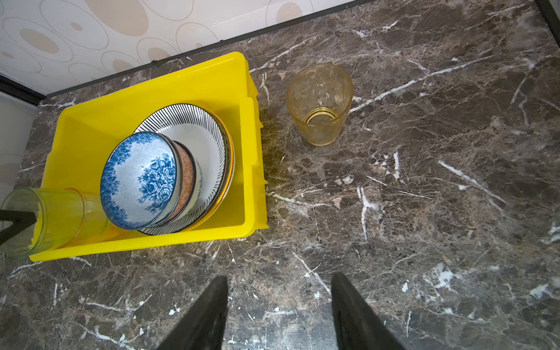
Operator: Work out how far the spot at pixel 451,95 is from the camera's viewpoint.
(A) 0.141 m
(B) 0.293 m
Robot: (B)
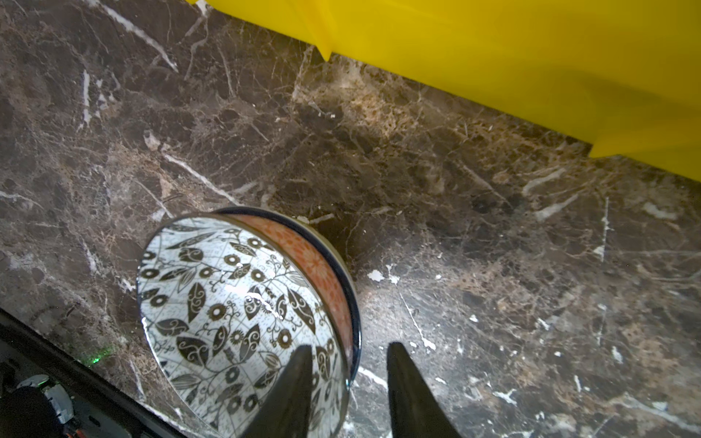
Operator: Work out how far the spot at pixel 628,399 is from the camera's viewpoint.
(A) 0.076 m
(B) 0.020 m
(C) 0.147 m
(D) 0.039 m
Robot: (C)
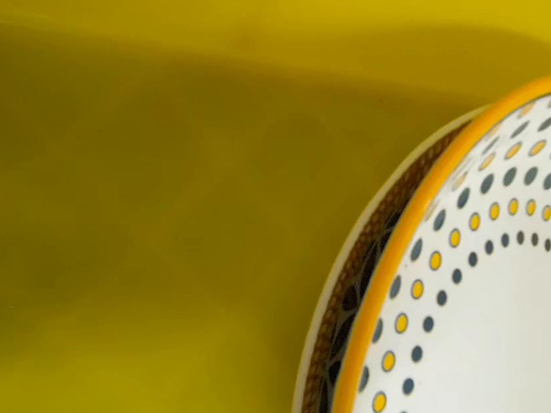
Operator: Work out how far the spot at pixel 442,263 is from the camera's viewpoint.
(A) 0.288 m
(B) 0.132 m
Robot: (B)
